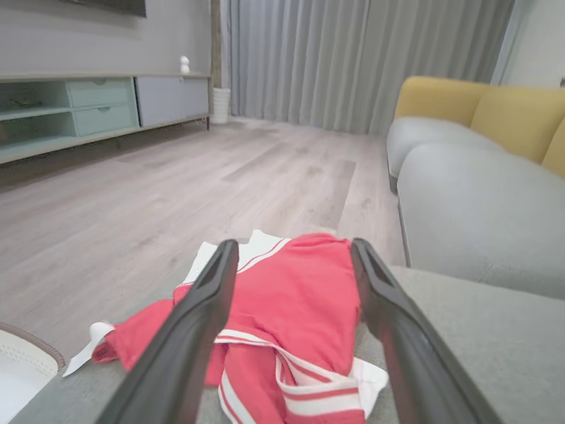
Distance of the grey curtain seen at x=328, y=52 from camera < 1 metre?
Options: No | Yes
No
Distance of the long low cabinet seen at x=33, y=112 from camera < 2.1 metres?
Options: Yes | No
Yes
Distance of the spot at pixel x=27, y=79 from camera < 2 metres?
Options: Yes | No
Yes
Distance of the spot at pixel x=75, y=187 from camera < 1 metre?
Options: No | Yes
No
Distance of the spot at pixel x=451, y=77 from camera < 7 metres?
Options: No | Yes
Yes
